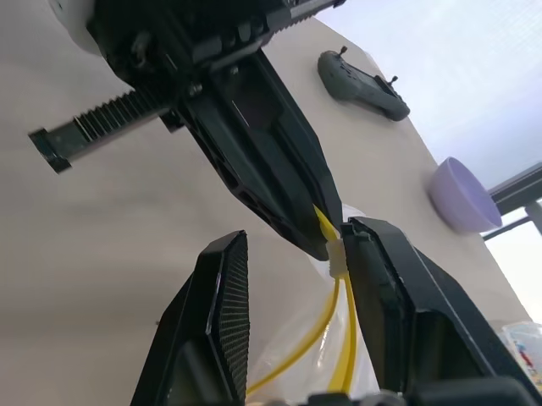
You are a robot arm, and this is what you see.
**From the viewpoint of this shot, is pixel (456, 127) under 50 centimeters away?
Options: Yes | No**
No

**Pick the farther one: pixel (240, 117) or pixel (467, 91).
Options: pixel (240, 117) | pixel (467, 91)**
pixel (467, 91)

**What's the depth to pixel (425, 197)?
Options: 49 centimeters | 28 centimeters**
49 centimeters

